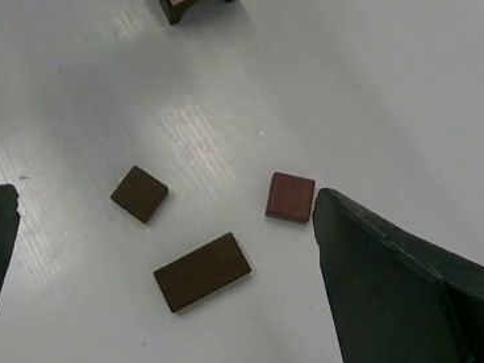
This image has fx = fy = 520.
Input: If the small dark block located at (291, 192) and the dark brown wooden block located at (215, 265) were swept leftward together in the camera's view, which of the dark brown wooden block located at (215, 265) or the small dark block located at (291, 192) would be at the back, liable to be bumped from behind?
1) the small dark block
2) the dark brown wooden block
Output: 1)
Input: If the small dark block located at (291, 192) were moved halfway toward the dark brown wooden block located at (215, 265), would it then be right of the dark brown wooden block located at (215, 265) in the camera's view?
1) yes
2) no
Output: 1)
